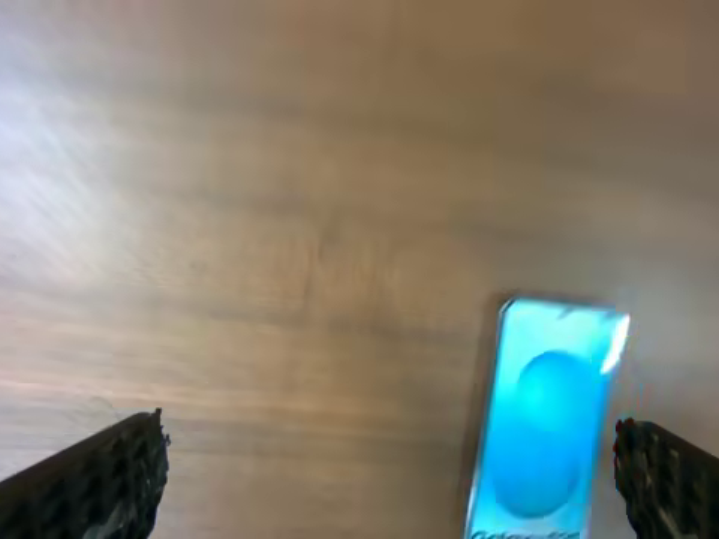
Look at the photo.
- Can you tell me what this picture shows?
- A close, slightly blurry view looks down on a brown wooden surface with a glossy blue rectangular item lying on it, between two dark, textured gripper fingers at the lower corners.
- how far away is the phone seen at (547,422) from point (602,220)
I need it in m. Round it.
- 0.12 metres
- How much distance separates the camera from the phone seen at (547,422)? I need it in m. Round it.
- 0.26 metres
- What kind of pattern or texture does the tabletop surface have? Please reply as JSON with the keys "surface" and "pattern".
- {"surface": "tabletop", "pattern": "wood grain"}
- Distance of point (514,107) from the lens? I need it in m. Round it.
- 0.25 metres
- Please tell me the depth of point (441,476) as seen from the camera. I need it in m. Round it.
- 0.26 metres
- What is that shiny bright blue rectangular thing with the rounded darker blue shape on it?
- It looks like a smartphone or a phone box, with Galaxy-style lettering partly visible near the bottom edge of the picture.
